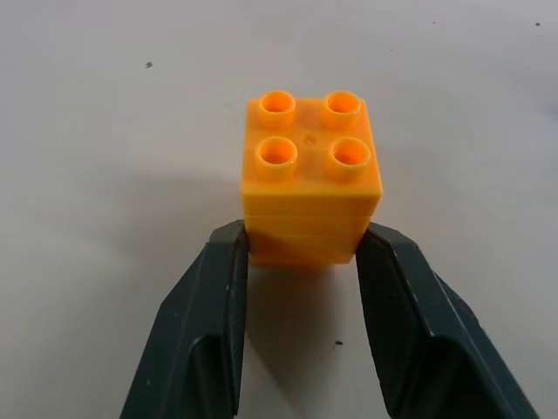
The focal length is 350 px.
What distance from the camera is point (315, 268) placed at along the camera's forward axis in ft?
0.323

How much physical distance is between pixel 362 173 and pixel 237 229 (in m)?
0.036

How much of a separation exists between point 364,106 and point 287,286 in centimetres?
5.5

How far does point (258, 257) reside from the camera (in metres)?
0.101

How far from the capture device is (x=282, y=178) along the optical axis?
0.260ft

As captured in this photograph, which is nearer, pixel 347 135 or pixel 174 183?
pixel 347 135

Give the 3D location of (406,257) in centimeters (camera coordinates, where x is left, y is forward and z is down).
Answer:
(-2.8, 7.5, 1.0)

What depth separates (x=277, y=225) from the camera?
3.49 inches

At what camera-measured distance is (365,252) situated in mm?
92

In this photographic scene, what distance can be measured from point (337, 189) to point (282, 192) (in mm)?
12

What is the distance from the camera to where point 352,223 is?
0.283 ft

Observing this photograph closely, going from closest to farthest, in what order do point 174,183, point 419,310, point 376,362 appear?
1. point 419,310
2. point 376,362
3. point 174,183

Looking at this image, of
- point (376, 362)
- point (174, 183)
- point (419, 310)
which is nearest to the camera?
point (419, 310)

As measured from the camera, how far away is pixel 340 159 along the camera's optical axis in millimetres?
84

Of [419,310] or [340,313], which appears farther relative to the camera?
[340,313]

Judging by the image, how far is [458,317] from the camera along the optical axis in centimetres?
6.2

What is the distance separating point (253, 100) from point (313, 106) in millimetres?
17

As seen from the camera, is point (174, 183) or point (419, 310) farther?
point (174, 183)

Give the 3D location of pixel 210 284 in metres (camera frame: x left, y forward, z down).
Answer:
(0.013, 0.068, 0.015)

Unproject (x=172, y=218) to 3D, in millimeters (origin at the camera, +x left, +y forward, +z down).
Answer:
(35, 112, 3)

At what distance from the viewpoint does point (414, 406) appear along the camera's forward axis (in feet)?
0.218

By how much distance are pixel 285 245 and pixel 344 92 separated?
0.045 m

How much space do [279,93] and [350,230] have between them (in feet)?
0.135
